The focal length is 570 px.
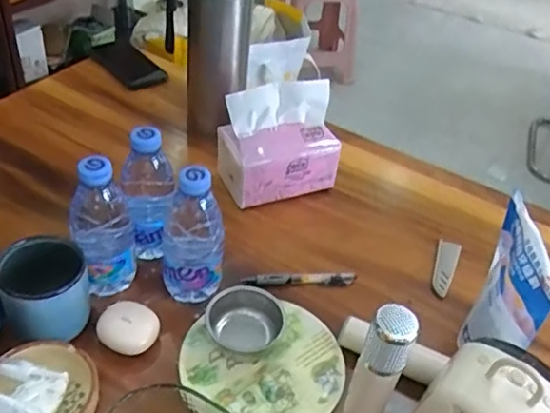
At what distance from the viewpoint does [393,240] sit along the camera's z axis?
2.483 feet

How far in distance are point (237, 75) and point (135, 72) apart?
1.857 ft

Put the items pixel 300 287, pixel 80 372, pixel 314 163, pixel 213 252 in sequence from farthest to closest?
pixel 314 163 → pixel 300 287 → pixel 213 252 → pixel 80 372

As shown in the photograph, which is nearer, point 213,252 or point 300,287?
point 213,252

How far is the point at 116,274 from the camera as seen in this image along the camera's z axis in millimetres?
623

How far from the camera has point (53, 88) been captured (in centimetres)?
94.2

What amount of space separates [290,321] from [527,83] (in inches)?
89.24

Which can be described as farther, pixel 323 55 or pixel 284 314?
pixel 323 55

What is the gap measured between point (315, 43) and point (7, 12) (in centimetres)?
130.7

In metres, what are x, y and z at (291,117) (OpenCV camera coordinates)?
(0.022, -0.117, 0.752)

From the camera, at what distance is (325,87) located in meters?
0.739

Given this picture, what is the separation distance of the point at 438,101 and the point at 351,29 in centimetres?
50.9

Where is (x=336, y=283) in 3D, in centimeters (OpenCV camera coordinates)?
(7.4, 9.2, 68.9)

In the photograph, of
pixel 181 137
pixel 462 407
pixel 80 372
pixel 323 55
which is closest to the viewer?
pixel 462 407

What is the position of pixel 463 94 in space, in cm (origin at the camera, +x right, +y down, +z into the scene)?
(84.6, -50.1, 256.3)

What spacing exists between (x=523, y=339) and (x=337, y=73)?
205.4 centimetres

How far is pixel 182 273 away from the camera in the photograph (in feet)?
2.004

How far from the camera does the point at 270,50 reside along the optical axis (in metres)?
1.167

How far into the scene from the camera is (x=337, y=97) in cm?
255.1

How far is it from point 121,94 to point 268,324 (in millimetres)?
555

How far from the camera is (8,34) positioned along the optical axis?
1982 mm

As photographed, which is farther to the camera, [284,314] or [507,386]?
[284,314]

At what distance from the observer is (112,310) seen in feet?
1.956
